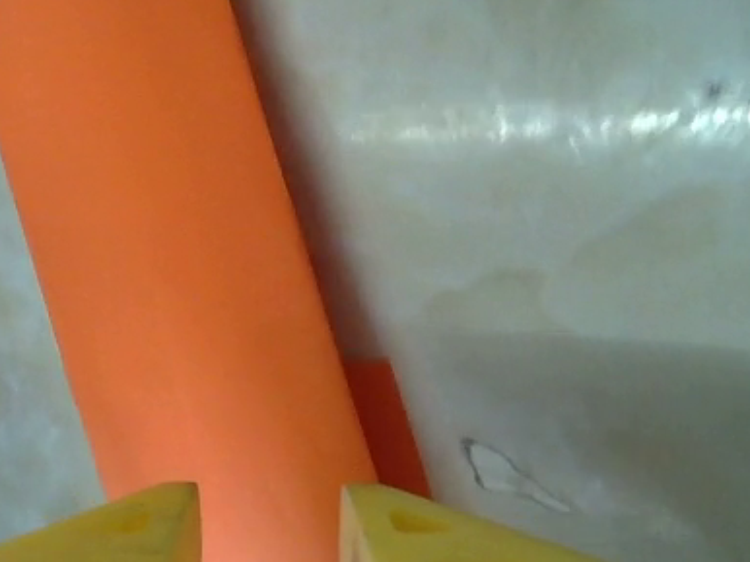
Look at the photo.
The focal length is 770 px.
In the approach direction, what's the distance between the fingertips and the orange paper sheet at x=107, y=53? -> The approach depth from the fingertips to the orange paper sheet at x=107, y=53 is about 7.4 centimeters.
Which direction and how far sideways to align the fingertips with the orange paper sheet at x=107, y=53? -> The left/right gap between the gripper fingers and the orange paper sheet at x=107, y=53 measures 3.0 centimeters left.
